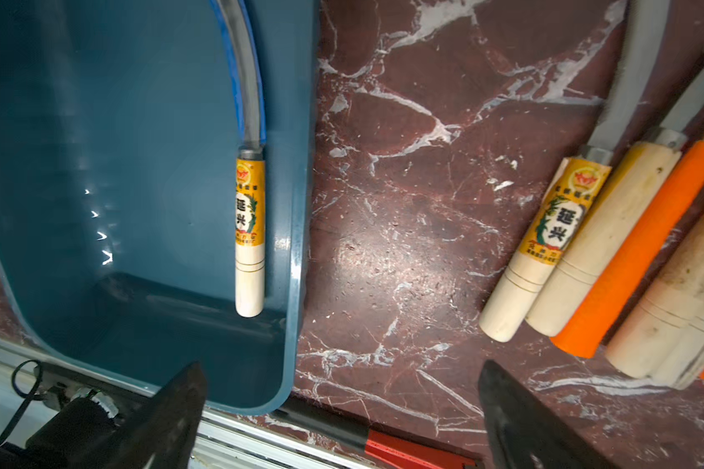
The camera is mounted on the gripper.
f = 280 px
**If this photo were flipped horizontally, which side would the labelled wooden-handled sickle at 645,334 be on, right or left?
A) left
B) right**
A)

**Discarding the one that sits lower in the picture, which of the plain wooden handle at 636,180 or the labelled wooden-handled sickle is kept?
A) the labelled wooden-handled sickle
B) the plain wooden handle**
B)

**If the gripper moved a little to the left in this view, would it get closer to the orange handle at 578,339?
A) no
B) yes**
A)

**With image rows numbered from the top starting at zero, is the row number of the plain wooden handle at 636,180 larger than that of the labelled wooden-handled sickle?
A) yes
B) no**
B)

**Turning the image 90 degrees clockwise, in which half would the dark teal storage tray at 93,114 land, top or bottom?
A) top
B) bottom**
A)

